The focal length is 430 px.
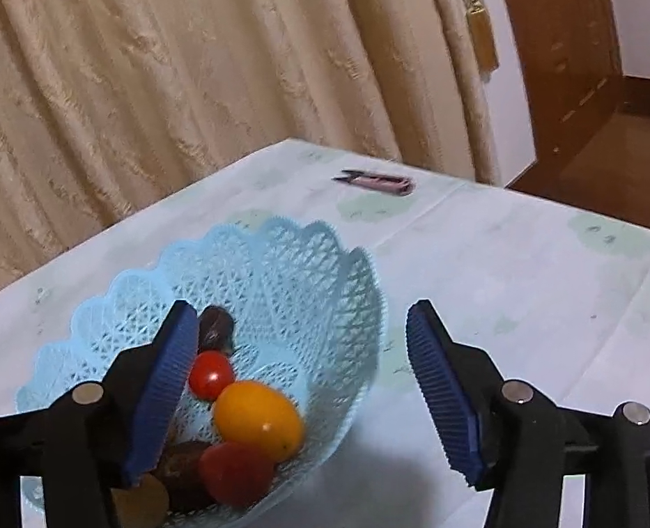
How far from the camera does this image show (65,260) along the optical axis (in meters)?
0.450

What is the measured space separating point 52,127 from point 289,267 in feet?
2.008

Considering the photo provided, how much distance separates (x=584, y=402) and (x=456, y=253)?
0.136m

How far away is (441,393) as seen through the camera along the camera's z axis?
0.093m

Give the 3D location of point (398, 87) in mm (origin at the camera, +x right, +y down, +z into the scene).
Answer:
(162, -370, 847)

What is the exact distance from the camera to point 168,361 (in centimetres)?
9.4

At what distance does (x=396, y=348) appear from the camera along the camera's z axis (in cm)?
22.6

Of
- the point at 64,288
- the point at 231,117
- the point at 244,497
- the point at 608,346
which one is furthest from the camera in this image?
the point at 231,117

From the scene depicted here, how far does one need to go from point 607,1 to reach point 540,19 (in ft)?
2.628

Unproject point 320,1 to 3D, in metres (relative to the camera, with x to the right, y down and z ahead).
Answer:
(-0.004, -0.492, 0.700)

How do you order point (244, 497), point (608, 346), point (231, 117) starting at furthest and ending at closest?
point (231, 117), point (608, 346), point (244, 497)

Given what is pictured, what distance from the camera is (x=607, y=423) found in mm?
71

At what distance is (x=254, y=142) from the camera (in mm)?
818

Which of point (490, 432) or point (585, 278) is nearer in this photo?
point (490, 432)

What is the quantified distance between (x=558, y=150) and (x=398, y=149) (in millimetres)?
1016

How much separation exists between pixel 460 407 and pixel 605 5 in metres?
2.338

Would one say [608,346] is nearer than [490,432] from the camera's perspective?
No

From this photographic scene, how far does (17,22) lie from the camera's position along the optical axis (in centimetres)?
42.6

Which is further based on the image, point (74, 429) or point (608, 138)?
point (608, 138)

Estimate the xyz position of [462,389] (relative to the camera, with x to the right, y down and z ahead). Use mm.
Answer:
(28, 26, 83)

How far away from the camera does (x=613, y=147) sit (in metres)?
1.581

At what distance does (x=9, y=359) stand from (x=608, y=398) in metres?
0.477

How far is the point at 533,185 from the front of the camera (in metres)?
1.480
